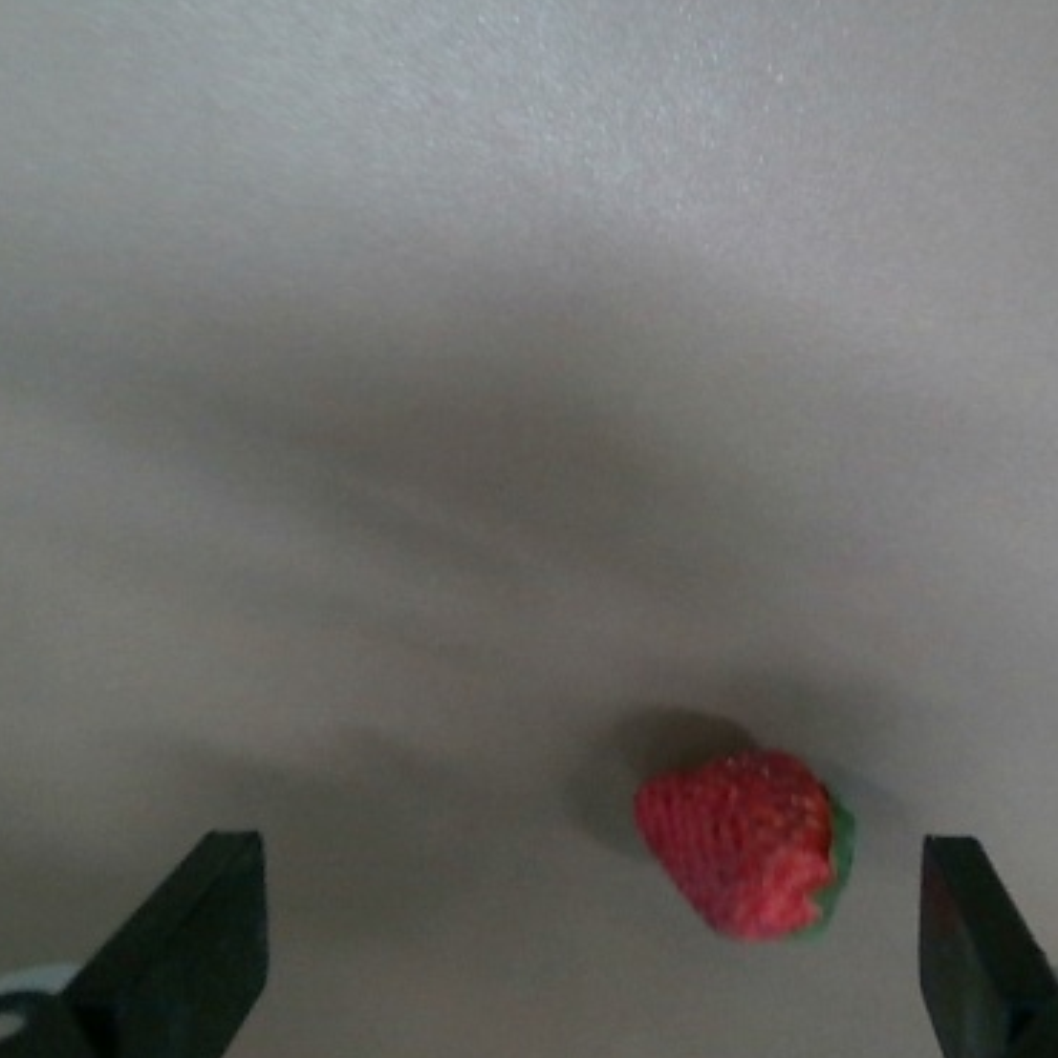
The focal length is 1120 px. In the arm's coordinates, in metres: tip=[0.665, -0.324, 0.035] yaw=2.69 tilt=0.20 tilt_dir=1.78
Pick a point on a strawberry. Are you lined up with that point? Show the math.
Strawberry: pixel (749, 835)
Going straight down, the gripper lands at: (581, 723)
Gap right in the picture: about 0.026 m
Gap up in the picture: about -0.011 m
Picture right, in the arm's axes = (cos(yaw), sin(yaw)) = (cos(2.69), sin(2.69)) = (-0.900, 0.436)
Picture up, in the arm's axes = (-sin(yaw), cos(yaw)) = (-0.436, -0.900)
Move = gap right * picture right + gap up * picture up = 0.026 * (-0.900, 0.436) + (-0.011) * (-0.436, -0.900) = (-0.019, 0.021) m
New position = tip + move = (0.665, -0.324) + (-0.019, 0.021) = (0.646, -0.303) m
Length of the move = sqrt((-0.019)^2 + 0.021^2) = 0.028 m
Lined up (within 0.02 m)? 0.028 >= 0.02, so no
